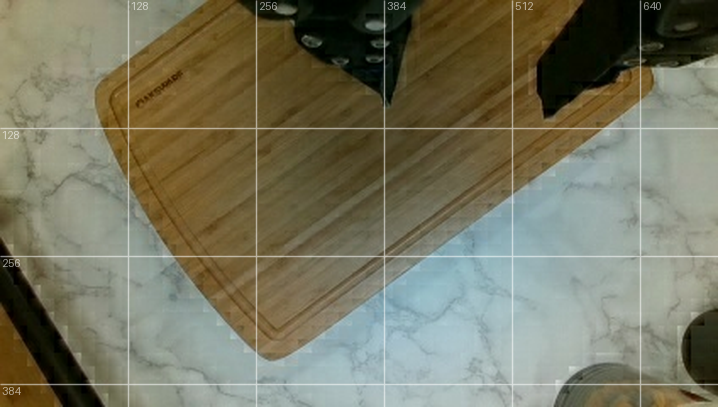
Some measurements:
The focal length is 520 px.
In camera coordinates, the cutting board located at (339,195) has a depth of 438 millimetres.
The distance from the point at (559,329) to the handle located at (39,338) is 392 millimetres.
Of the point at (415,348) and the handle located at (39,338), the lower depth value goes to the handle located at (39,338).
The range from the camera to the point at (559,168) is 443 millimetres.
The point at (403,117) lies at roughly 442 millimetres from the camera.
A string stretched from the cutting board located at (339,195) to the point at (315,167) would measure 32 millimetres.
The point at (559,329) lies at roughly 428 millimetres from the camera.
